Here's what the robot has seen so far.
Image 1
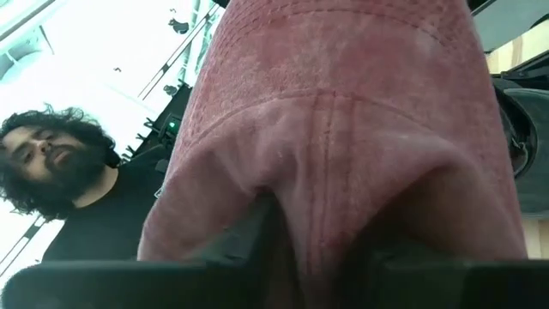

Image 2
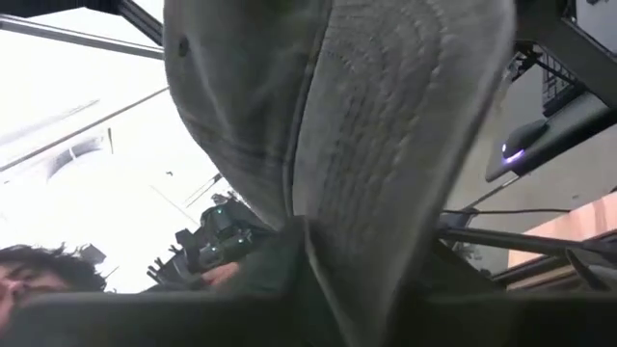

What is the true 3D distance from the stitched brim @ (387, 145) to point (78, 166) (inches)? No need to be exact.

131 in.

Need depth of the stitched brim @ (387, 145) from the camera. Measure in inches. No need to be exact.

3 in.

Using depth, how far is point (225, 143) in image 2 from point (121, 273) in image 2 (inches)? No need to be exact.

102 in.

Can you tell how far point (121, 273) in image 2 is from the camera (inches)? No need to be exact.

89 in.

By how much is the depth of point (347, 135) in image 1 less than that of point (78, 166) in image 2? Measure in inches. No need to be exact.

105 in.

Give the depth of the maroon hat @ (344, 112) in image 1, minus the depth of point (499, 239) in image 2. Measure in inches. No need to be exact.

-17 in.

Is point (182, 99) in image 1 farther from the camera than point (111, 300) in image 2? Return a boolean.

True

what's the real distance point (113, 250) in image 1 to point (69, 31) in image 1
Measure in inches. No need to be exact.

118 in.

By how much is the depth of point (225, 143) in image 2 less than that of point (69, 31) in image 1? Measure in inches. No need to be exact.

100 in.

